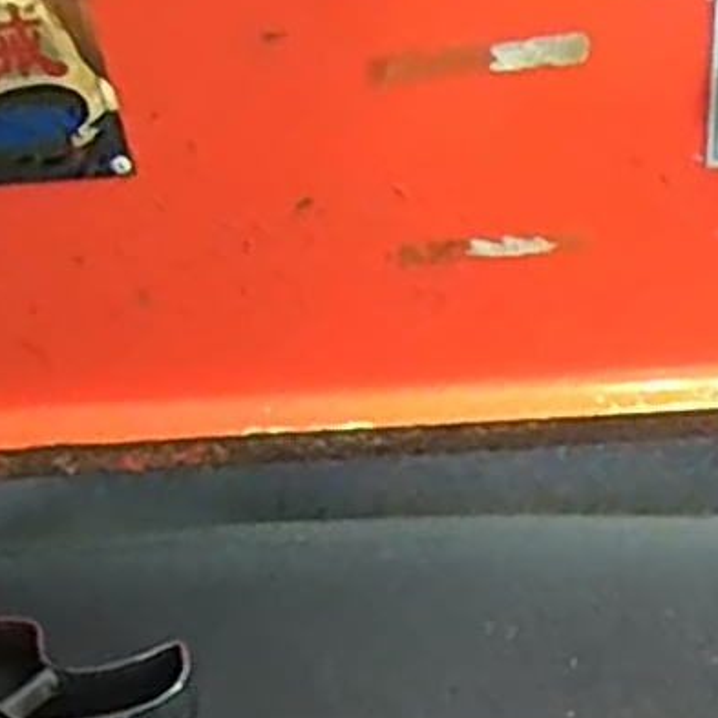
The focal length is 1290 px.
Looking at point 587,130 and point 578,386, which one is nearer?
point 587,130

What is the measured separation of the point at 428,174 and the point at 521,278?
0.076 metres

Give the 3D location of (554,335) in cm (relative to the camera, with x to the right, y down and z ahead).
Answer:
(10.3, -1.2, 67.5)

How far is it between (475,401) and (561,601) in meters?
0.116

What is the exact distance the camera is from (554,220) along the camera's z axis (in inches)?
24.91

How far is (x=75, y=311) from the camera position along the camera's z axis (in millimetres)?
677

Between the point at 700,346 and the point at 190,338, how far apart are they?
268mm

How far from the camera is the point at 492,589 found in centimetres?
66.1

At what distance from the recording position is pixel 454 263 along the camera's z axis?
2.132 feet

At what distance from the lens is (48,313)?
2.219 ft

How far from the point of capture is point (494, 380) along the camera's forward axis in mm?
692

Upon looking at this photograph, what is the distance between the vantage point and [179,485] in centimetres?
75.8

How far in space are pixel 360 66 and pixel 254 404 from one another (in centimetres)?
19.1

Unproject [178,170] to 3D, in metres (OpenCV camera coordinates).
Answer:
(-0.083, -0.086, 0.632)

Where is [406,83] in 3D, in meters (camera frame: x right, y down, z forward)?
(0.023, -0.122, 0.598)

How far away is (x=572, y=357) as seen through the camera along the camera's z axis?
681 mm

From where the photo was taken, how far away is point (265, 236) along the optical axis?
644mm

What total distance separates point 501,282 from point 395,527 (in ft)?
0.480

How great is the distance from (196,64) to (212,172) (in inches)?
2.00
